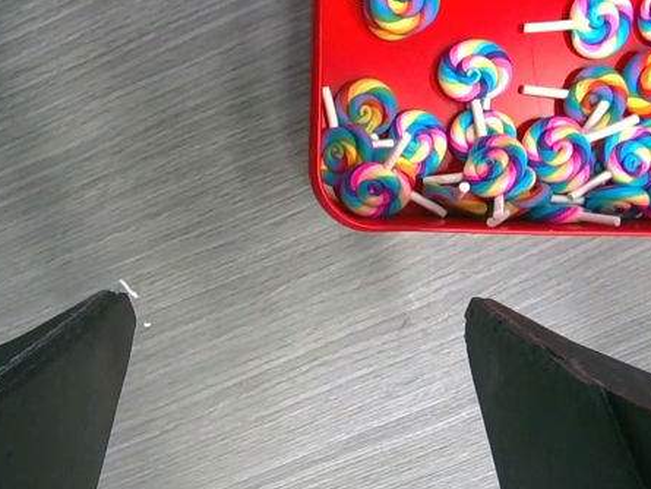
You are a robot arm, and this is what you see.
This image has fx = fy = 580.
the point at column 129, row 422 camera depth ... 25.8 centimetres
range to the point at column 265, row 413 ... 26.0 centimetres
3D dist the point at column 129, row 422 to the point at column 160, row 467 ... 2.6 centimetres
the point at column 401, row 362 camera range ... 25.8 centimetres
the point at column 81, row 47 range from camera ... 22.8 centimetres
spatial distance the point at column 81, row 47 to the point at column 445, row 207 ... 16.1 centimetres
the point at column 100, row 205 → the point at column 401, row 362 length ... 14.7 centimetres
